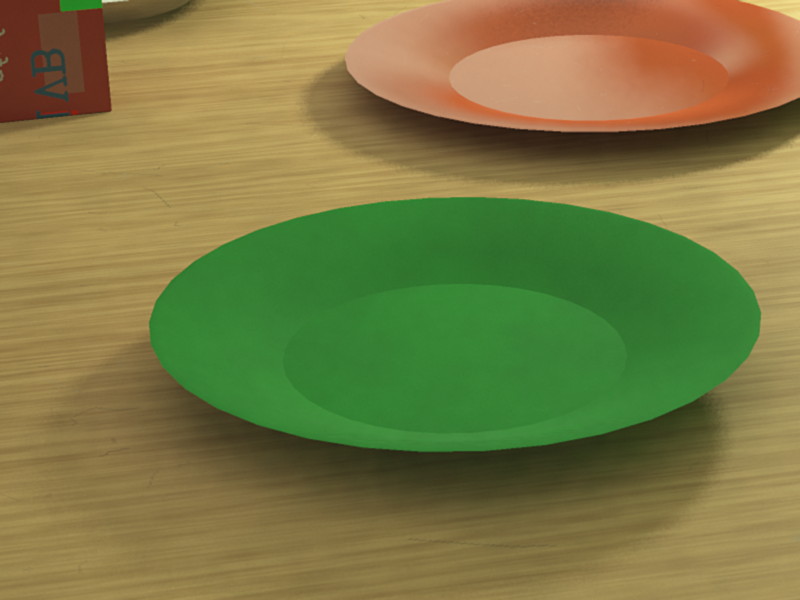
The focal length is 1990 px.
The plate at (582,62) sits 99.4 centimeters from the camera.
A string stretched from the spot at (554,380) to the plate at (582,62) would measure 35.7 centimeters.
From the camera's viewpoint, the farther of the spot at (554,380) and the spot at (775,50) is the spot at (775,50).
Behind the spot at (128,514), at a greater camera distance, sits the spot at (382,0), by 51.9 centimeters.
